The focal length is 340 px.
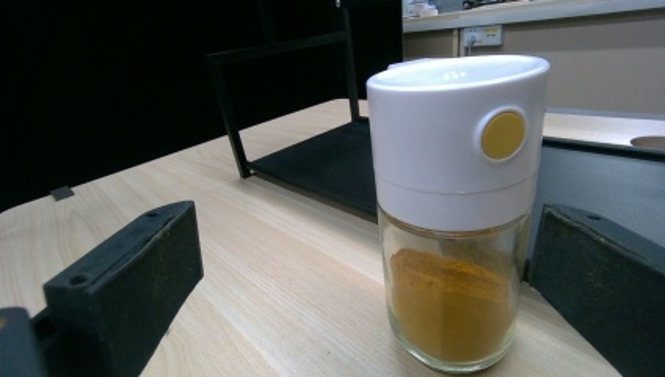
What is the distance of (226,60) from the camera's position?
322 millimetres

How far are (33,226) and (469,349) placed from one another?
400 millimetres

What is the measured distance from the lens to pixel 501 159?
3.87 inches

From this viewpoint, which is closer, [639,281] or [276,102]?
[639,281]

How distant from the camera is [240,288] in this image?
8.48 inches

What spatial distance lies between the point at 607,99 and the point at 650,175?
1337 millimetres

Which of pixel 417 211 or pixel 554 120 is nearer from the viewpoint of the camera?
pixel 417 211

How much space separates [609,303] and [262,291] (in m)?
0.178

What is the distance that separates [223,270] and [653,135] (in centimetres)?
42.4

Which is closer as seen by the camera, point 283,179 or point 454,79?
point 454,79

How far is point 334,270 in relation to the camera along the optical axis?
0.719 feet

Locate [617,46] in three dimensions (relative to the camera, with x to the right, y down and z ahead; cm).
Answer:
(102.2, -51.2, 120.8)

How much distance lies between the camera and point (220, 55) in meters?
0.317

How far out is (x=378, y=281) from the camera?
20.6 centimetres

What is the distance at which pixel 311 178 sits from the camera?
0.333 metres

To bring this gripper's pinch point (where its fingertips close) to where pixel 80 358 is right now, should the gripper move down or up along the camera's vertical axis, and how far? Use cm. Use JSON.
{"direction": "down", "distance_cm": 2.2}

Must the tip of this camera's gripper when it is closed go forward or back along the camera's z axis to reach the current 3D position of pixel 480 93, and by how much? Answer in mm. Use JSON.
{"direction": "back", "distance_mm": 22}

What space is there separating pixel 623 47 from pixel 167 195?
155.9 centimetres

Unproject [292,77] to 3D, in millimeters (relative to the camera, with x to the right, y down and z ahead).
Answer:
(-111, -321, 977)

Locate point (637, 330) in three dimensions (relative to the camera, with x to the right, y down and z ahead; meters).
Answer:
(0.058, 0.027, 0.064)

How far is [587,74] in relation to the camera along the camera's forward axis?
129.1cm

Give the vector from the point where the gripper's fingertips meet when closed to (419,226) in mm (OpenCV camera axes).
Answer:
(21, 4, 3)

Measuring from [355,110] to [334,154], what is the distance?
0.373ft

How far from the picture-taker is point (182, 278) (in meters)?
0.086

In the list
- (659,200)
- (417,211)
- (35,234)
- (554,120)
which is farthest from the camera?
(554,120)

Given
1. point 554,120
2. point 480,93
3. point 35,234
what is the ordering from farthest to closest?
point 554,120, point 35,234, point 480,93

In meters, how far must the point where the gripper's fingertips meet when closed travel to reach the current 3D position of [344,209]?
0.171
